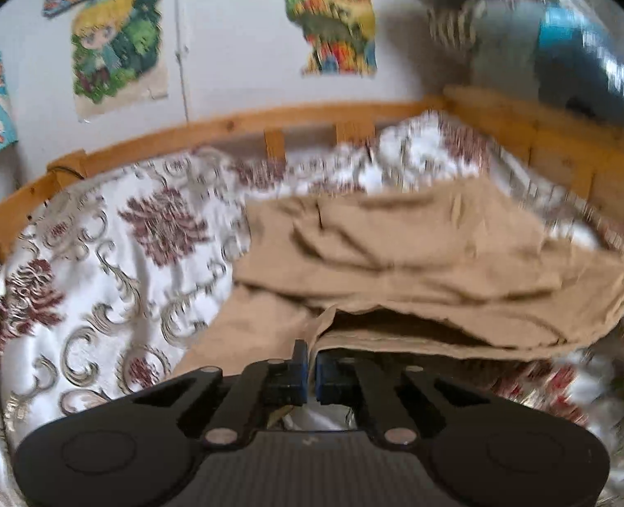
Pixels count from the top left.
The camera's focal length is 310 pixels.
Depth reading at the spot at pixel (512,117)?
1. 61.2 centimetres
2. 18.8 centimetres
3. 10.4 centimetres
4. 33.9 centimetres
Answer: 1
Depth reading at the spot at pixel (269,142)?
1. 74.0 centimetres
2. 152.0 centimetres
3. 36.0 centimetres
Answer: 1
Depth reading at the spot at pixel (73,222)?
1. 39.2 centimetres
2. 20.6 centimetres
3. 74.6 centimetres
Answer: 1
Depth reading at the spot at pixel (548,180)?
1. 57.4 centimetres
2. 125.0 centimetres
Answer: 1
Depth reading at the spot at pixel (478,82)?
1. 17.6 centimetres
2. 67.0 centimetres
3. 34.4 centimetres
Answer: 2
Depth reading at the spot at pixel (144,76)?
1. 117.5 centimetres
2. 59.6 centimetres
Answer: 2
